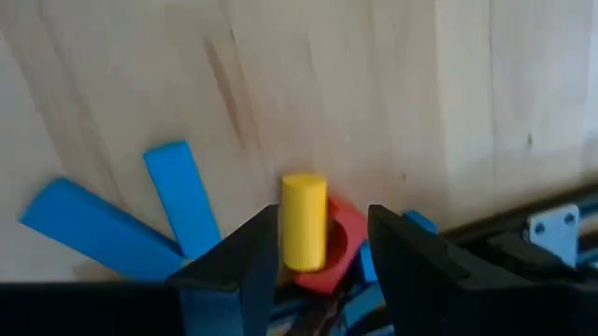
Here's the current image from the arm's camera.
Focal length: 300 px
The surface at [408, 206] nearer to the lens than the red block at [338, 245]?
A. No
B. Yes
A
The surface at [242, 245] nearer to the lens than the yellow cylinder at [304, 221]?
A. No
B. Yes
B
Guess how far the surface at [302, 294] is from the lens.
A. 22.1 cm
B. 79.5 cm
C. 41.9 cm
A
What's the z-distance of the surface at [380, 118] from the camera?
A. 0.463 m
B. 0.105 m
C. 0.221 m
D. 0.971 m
C
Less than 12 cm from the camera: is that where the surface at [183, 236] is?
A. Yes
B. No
B
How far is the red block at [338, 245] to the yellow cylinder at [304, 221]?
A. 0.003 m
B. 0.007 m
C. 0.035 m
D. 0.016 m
C
